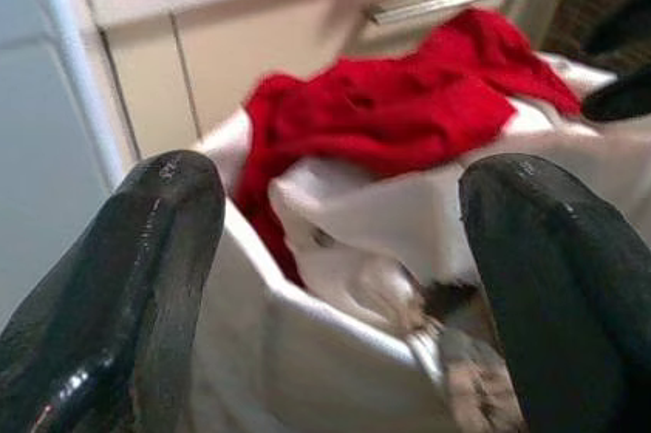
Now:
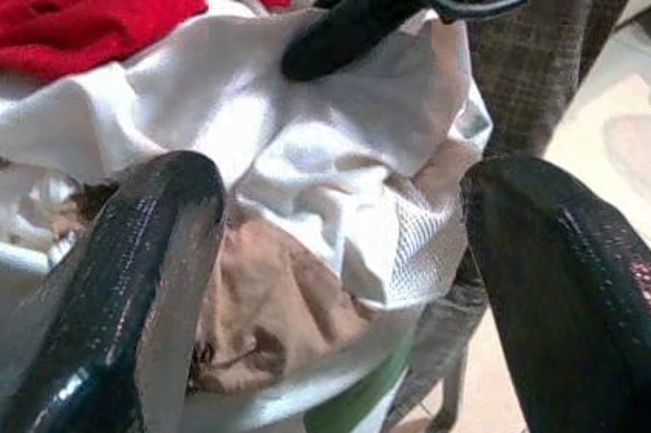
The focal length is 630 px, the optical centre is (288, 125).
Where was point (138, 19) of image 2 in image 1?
[458, 124]
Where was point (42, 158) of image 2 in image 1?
[377, 245]
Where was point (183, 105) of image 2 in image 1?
hidden
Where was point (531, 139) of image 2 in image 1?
out of view
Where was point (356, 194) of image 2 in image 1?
out of view
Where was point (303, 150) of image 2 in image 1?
hidden
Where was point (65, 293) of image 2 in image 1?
on the gripper
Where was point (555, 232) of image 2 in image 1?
on the gripper
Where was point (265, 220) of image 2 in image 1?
hidden
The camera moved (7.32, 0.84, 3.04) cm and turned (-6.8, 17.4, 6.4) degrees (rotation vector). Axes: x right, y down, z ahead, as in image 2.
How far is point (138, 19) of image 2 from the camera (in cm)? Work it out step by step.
Same point in image 1: (458, 124)
Lens distortion: small
Without the rotation = (458, 124) rotated by (6.8, -17.4, -6.4) degrees = (258, 42)
Shift in x = 258 - 138 = 120 px
Pixels from centre = 258 - 288 = -30 px
Depth = (focal length × move right - pixels from centre × move ahead) / shift = (630 × 7.32 - (-30) × 3.04) / 120 = (4611.6 - (-91.2)) / 120 = 4702.8 / 120 = 39.2 cm
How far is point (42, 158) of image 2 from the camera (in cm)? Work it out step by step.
Same point in image 1: (377, 245)
Lens distortion: small
Without the rotation = (377, 245) rotated by (6.8, -17.4, -6.4) degrees = (193, 169)
Shift in x = 193 - 42 = 151 px
Pixels from centre = 193 - 288 = -95 px
Depth = (focal length × move right - pixels from centre × move ahead) / shift = (630 × 7.32 - (-95) × 3.04) / 151 = (4611.6 - (-288.8)) / 151 = 4900.4 / 151 = 32.5 cm
